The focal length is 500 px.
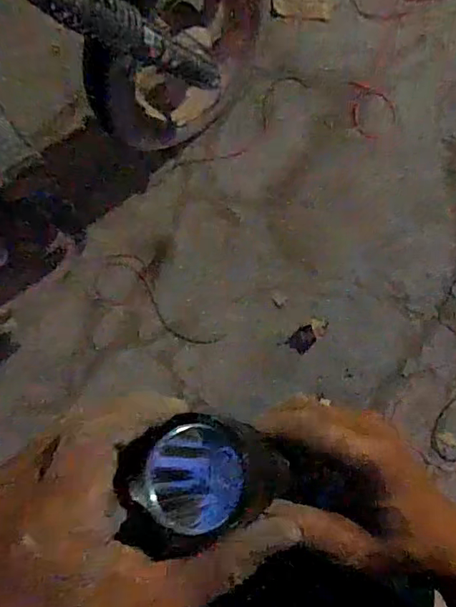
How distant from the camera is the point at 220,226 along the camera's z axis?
4.484 ft

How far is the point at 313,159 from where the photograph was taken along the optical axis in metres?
1.319

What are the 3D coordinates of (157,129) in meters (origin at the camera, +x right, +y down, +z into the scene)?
(-0.152, -0.383, 1.211)

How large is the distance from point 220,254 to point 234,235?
0.063 metres

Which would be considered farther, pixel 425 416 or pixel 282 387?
pixel 282 387

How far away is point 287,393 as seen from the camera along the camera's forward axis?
4.152ft

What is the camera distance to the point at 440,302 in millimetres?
1189

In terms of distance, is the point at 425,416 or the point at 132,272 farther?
the point at 132,272

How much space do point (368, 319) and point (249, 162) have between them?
1.635ft

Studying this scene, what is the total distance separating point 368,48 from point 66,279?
0.944 metres

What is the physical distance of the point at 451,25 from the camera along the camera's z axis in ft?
4.083

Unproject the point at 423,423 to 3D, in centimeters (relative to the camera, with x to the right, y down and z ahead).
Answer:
(48.0, 29.4, 116.8)

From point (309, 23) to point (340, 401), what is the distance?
0.946 metres

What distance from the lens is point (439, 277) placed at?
1188mm

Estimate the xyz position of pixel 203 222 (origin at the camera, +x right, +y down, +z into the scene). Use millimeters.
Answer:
(-60, -205, 1360)

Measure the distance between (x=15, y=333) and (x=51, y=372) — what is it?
0.414 feet

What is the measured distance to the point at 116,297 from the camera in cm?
133.8

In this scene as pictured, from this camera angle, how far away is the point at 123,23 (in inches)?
34.27

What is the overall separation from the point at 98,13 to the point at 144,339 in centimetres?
71.3

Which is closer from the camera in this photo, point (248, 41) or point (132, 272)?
point (248, 41)

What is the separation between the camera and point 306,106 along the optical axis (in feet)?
4.295
